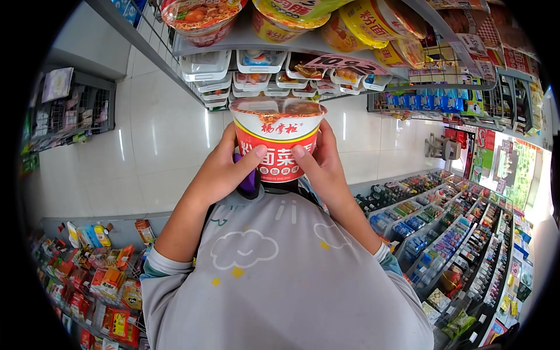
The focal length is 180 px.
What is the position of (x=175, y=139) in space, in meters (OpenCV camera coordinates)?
(-0.942, -0.286, 1.189)

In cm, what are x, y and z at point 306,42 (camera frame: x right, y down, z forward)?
(3.1, -30.5, 32.8)

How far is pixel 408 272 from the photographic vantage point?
3.107 feet

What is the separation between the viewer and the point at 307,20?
216mm

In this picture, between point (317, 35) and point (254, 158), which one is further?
point (317, 35)

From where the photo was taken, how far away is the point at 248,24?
0.873 feet

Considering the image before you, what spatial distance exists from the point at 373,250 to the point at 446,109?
1.210 m

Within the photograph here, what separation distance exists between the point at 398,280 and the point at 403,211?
139.8cm

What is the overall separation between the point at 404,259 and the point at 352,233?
127.0 cm

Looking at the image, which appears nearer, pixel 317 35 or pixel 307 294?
pixel 307 294

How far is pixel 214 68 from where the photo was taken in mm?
403

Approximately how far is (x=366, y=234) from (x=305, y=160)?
0.196 meters

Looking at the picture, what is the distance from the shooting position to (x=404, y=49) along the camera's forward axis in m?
0.308

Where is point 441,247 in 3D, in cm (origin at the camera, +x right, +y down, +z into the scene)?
(106.0, 51.8, 87.4)

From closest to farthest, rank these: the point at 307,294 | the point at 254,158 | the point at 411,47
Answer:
the point at 307,294
the point at 254,158
the point at 411,47

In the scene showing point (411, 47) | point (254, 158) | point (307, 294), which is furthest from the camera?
point (411, 47)

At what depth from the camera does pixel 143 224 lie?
0.948 metres

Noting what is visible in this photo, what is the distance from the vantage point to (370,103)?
64.44 inches

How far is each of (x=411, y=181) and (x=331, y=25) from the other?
228.8cm

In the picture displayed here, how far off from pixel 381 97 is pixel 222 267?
73.72 inches

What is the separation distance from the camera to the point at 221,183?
0.228m

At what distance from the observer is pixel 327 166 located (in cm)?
26.5

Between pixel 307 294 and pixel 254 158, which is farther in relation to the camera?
pixel 254 158
